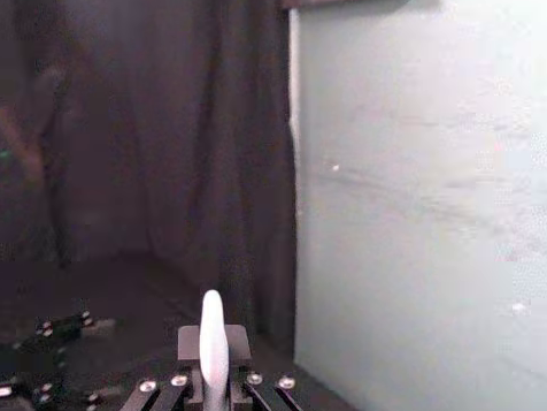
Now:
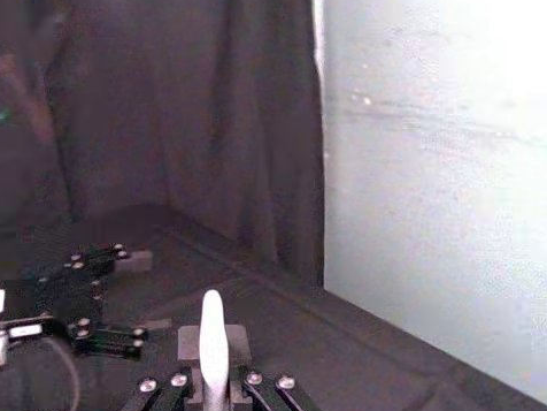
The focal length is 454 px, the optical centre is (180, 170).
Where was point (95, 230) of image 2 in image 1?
[80, 276]
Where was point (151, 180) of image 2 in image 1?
[135, 228]
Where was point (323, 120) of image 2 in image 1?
[297, 179]
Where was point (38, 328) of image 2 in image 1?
[8, 390]
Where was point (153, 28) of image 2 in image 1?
[141, 92]
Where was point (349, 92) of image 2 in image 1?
[320, 158]
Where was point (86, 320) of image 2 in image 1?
[49, 386]
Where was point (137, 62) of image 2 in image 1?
[125, 122]
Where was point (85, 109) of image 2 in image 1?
[75, 164]
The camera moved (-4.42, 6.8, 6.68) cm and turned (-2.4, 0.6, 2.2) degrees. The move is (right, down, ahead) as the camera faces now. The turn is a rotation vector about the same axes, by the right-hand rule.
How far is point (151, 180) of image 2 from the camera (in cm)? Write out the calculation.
Same point in image 1: (135, 228)
Lens distortion: small
Corrected for the turn = (135, 228) rotated by (2.4, -0.6, -2.2) degrees = (132, 211)
Shift in y = 211 - 180 = 31 px
Pixels from centre = 211 - 170 = 41 px
Depth = (focal length * move down - pixels from centre * move ahead) / shift = (454 * 6.8 - 41 * 6.68) / 31 = (3087.2 - 273.88) / 31 = 2813.32 / 31 = 90.8 cm
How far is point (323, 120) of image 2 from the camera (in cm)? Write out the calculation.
Same point in image 1: (297, 179)
Lens distortion: small
Corrected for the turn = (297, 179) rotated by (2.4, -0.6, -2.2) degrees = (292, 156)
Shift in y = 156 - 120 = 36 px
Pixels from centre = 156 - 170 = -14 px
Depth = (focal length * move down - pixels from centre * move ahead) / shift = (454 * 6.8 - (-14) * 6.68) / 36 = (3087.2 - (-93.52)) / 36 = 3180.72 / 36 = 88.4 cm
